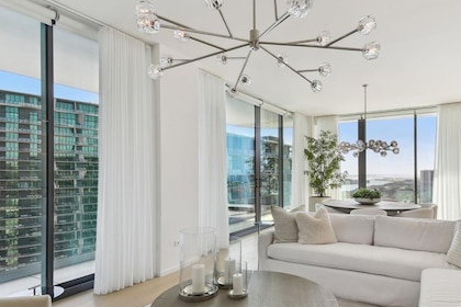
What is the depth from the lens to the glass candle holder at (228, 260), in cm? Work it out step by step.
Opposite edges: (230, 240), (230, 288)
Actual size across the view ≈ 34.3 cm
Size in the image = 288 - 240 = 48 px
Focal length ≈ 310 px
Distance = focal length · actual size / size in the image = 310 · 34.3 / 48 = 221.5 cm
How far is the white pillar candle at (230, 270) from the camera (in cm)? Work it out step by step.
Opposite edges: (231, 259), (229, 285)
Actual size across the view ≈ 19.2 cm
Size in the image = √((231 - 229)² + (285 - 259)²) = 26 px
Distance = focal length · actual size / size in the image = 310 · 19.2 / 26 = 228.9 cm
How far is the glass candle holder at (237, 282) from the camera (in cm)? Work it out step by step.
Opposite edges: (242, 261), (242, 298)
Actual size across the view ≈ 25.7 cm
Size in the image = 298 - 261 = 37 px
Distance = focal length · actual size / size in the image = 310 · 25.7 / 37 = 215.3 cm
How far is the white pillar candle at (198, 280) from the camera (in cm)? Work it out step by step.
Opposite edges: (197, 263), (199, 294)
Actual size across the view ≈ 21.0 cm
Size in the image = √((199 - 197)² + (294 - 263)²) = 31 px
Distance = focal length · actual size / size in the image = 310 · 21.0 / 31 = 210.0 cm
